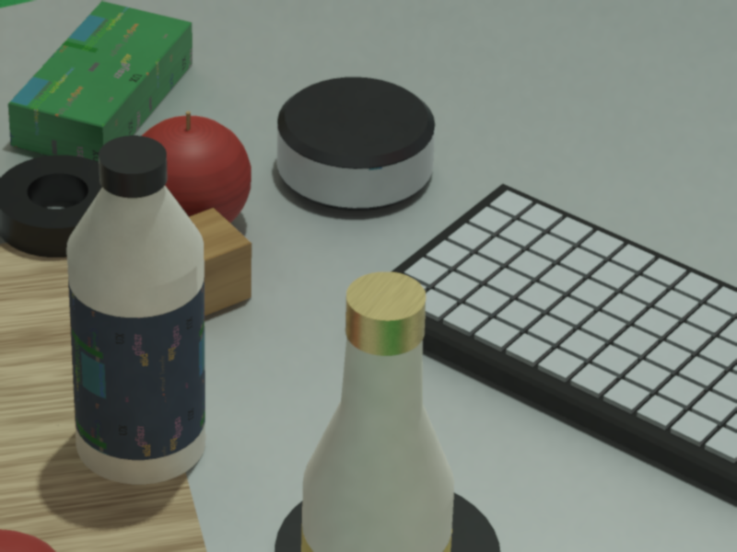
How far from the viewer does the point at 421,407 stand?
3.492ft

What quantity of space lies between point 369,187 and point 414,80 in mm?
135

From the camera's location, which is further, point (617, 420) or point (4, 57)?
point (4, 57)

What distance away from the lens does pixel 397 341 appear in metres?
1.032

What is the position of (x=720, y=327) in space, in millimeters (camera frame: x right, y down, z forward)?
(175, 26, 1376)

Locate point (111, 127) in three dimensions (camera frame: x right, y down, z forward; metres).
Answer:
(-0.139, -0.080, 1.490)

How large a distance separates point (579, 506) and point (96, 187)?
0.327 meters

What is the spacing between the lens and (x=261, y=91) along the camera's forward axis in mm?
1563

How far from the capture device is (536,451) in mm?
1322

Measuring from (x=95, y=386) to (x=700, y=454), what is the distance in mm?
286

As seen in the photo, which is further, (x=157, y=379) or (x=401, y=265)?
(x=401, y=265)

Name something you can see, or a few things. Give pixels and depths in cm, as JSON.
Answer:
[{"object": "can", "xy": [355, 143], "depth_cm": 146.2}]

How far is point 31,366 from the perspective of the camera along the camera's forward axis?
1361 mm

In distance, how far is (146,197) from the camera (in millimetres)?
1217

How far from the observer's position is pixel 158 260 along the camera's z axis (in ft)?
4.017

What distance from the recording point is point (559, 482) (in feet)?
4.279

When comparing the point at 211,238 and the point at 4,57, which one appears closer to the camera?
the point at 211,238

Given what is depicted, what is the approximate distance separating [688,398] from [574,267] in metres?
0.114
